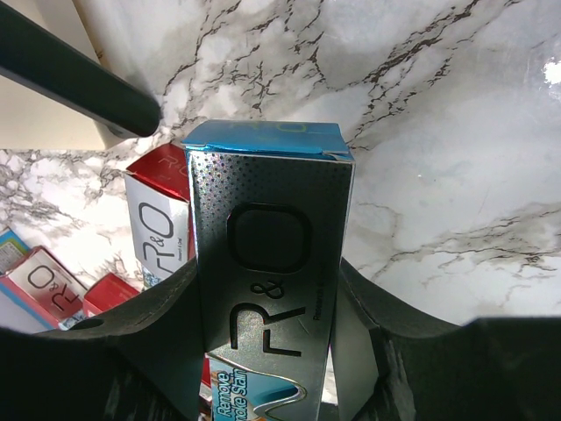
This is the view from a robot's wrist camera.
the spot at pixel <80, 239> z distance from camera = 14.6 inches
the spot at pixel <293, 332> distance to camera = 4.7 inches
the spot at pixel <348, 278> → the spot at pixel <335, 267> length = 0.2 inches
estimated depth of the spot at pixel <343, 344> = 3.6 inches
depth at the spot at pixel <53, 286> = 16.6 inches
which nearer the spot at pixel <335, 267> vs the spot at pixel <35, 148> = The spot at pixel <335, 267>
